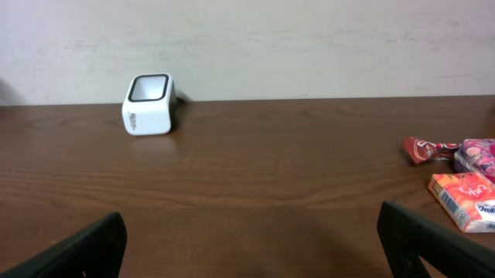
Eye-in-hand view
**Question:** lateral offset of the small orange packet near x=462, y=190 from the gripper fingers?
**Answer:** right by 254 mm

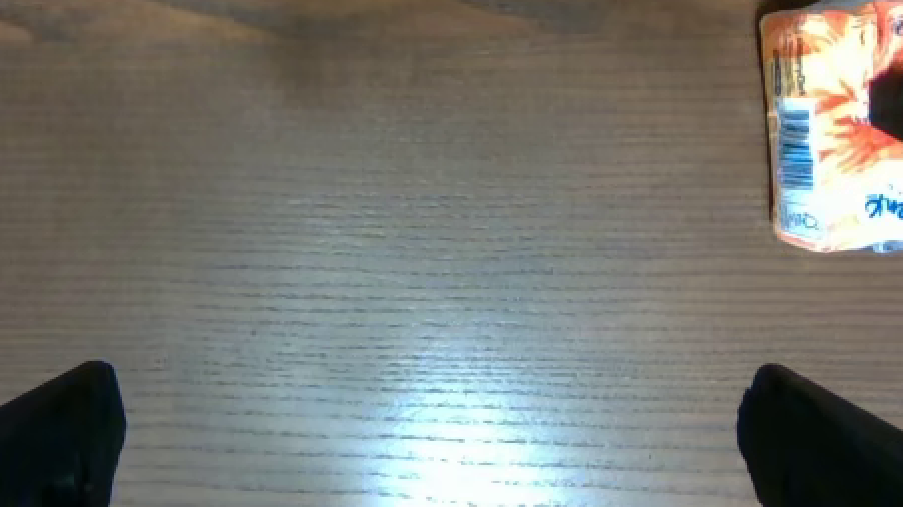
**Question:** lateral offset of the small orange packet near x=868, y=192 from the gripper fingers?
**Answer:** right by 131 mm

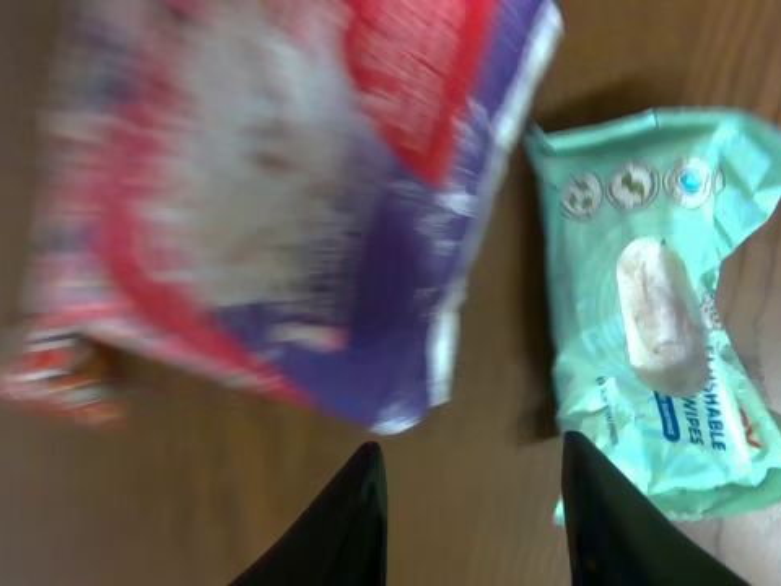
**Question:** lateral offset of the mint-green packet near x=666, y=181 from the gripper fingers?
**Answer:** right by 53 mm

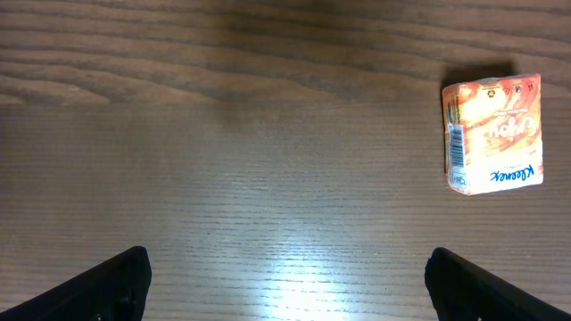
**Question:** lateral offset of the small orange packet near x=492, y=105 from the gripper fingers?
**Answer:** right by 131 mm

